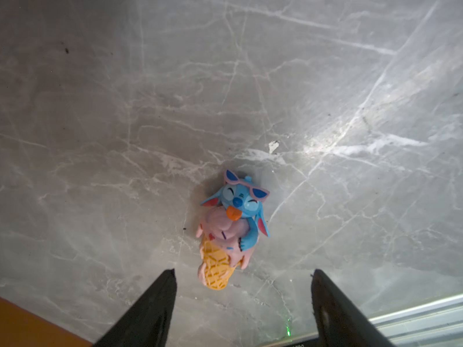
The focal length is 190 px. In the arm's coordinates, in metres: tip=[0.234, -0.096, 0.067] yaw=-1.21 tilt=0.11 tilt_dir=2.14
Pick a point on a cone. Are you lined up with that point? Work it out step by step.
Cone: pixel (231, 228)
Where the gripper would land: (248, 242)
Offset right in the image ≈ -0.011 m
Offset up in the image ≈ 0.006 m
Image right, in the arm's axes = (cos(yaw), sin(yaw)) = (cos(-1.21), sin(-1.21)) = (0.353, -0.936)
Image up, in the arm's axes = (-sin(yaw), cos(yaw)) = (0.936, 0.353)
Move = offset right × image right + offset up × image up = -0.011 × (0.353, -0.936) + 0.006 × (0.936, 0.353) = (0.002, 0.012) m
Goal = tip + move = (0.234, -0.096) + (0.002, 0.012) = (0.236, -0.084) m
Distance to move = √(0.002² + 0.012²) = 0.012 m
Lined up (within 0.02 m)? 0.012 < 0.02, so yes
